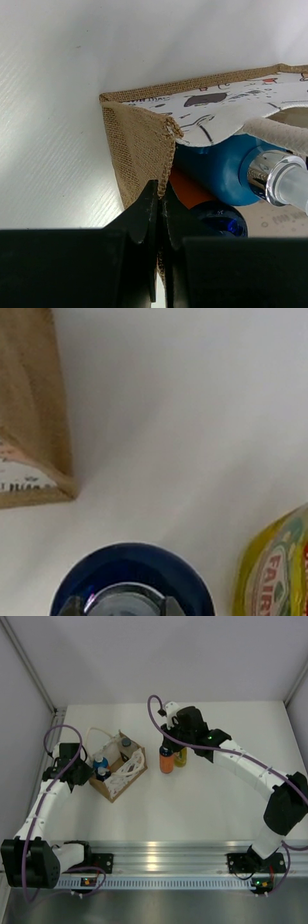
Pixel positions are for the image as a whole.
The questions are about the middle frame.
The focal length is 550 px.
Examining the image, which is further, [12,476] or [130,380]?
[130,380]

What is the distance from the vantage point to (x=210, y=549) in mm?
350

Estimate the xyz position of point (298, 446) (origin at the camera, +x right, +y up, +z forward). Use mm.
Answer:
(94, 9, 364)

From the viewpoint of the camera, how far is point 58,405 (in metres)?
0.351

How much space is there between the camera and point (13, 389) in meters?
0.250

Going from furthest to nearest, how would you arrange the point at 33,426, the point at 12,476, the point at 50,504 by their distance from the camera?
the point at 50,504 > the point at 12,476 > the point at 33,426

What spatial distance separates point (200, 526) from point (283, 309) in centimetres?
15.6

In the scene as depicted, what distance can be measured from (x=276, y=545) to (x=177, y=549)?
0.101m

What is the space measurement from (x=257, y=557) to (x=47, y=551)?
0.138 meters

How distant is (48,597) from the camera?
1.131 ft

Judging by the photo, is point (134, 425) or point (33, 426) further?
point (134, 425)

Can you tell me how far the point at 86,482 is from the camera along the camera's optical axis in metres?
0.361

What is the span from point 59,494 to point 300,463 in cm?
15.6

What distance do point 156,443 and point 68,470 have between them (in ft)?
0.200

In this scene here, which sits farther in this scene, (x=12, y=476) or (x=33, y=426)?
(x=12, y=476)

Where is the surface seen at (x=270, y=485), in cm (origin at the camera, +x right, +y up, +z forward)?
(7.5, -1.6, 35.8)

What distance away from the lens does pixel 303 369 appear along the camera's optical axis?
376 mm

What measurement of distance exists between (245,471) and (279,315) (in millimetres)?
109

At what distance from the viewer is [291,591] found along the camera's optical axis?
0.679 feet

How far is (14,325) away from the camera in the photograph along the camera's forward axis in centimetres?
27.4

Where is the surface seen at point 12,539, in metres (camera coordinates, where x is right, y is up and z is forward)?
(-0.093, -0.050, 0.354)

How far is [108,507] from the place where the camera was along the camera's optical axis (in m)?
0.357

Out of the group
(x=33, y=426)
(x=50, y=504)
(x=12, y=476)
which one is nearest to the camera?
(x=33, y=426)
